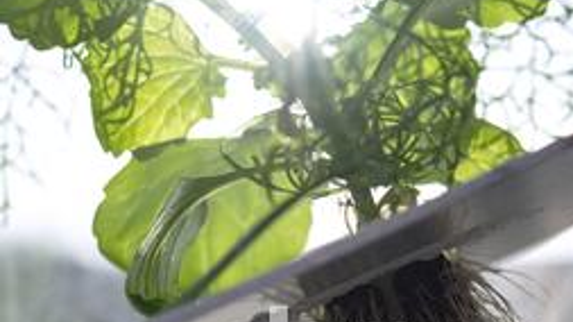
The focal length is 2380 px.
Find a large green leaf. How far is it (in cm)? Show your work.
Pixel: (198, 216)
Edge pixels: (100, 246), (293, 187)
Apparent size = sqrt((293 - 100)^2 + (246 - 187)^2) = 202 px
True size: about 4.3 cm
Distance from the camera = focal length * true size / apparent size = 2380 * 4.3 / 202 = 50.7 cm
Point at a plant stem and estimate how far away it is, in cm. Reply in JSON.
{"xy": [304, 96], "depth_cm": 48.5}
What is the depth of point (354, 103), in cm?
49.2
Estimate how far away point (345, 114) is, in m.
0.491
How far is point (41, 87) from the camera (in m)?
0.532
